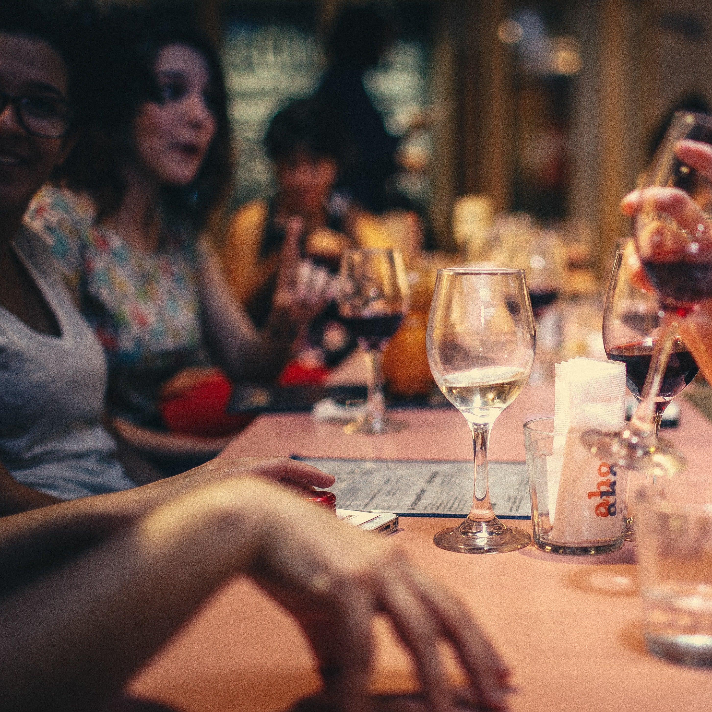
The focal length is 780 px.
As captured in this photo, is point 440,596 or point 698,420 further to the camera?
point 698,420

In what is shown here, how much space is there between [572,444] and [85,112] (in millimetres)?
1198

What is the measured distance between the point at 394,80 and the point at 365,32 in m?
2.09

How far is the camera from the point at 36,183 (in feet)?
4.18

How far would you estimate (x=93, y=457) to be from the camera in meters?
1.34

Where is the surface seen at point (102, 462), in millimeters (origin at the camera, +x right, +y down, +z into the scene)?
(-450, 189, 1377)

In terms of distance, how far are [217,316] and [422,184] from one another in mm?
4320

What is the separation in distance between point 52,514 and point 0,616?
13.3 inches

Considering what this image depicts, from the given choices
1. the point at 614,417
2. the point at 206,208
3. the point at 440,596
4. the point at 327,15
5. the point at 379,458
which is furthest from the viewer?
the point at 327,15

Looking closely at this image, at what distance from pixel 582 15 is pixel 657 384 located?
6260mm

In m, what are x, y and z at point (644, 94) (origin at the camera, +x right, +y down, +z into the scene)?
(2.27, -2.06, 6.11)

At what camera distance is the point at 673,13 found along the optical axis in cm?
592

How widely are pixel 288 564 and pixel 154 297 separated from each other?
155 cm

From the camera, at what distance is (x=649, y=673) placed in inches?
19.4

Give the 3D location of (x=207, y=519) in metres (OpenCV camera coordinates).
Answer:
(-0.09, 0.10, 0.47)

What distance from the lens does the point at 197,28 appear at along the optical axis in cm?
230

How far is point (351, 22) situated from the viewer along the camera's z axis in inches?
152

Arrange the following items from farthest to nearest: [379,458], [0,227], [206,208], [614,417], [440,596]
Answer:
1. [206,208]
2. [0,227]
3. [379,458]
4. [614,417]
5. [440,596]

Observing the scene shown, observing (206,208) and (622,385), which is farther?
(206,208)

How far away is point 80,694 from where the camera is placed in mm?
458

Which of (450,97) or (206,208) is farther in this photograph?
(450,97)

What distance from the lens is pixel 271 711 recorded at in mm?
471

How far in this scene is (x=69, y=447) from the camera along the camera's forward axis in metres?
1.28
